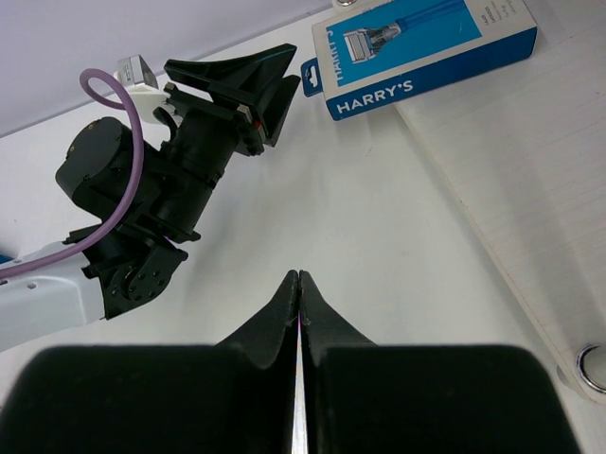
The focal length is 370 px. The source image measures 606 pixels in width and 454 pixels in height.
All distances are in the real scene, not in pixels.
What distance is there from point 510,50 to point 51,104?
0.812 metres

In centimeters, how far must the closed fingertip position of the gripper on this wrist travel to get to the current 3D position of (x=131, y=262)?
21.0

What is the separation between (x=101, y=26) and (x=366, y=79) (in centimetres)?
50.1

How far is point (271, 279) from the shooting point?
41.4 centimetres

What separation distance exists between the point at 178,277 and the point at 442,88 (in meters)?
0.366

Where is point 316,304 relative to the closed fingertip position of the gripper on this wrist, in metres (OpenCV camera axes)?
(0.006, 0.001, -0.042)

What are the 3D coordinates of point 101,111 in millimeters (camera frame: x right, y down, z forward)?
(-367, -215, 674)

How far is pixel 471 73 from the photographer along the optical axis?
1.123 ft

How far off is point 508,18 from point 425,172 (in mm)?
154

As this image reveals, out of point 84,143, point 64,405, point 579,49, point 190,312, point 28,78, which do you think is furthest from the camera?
point 28,78

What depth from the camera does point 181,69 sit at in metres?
0.334

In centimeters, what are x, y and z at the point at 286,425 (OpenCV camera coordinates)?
(-0.3, 3.5, 6.6)

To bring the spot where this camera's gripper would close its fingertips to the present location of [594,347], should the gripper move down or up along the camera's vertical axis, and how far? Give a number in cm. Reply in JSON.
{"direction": "down", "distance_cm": 5.6}

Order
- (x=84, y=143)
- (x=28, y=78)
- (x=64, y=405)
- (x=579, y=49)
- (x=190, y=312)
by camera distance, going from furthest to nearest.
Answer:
(x=28, y=78)
(x=190, y=312)
(x=579, y=49)
(x=84, y=143)
(x=64, y=405)

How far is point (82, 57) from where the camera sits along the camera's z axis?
649 mm

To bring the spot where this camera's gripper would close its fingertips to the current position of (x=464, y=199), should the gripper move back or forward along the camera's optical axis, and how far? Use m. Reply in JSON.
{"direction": "forward", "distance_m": 0.156}

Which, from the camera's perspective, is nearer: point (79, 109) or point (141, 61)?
point (141, 61)

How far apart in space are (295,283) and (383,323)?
0.803 feet

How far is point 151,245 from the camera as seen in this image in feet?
1.029

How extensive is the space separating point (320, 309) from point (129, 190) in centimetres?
22.2

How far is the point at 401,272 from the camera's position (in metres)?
0.365

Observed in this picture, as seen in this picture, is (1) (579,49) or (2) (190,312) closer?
(1) (579,49)

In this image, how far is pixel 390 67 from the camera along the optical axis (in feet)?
1.128

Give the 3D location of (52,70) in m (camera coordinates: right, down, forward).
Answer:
(-0.455, -0.288, 0.668)

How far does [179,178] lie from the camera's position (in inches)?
12.35

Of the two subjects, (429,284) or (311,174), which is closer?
(429,284)

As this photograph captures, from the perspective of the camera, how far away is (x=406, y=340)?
13.35 inches
